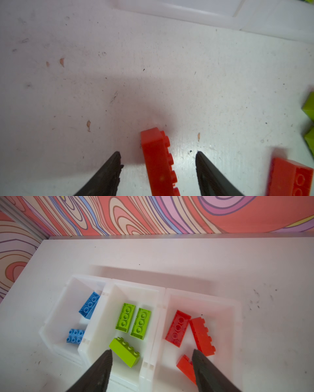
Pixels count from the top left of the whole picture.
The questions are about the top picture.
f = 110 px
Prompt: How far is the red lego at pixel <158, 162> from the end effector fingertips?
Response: about 0.1in

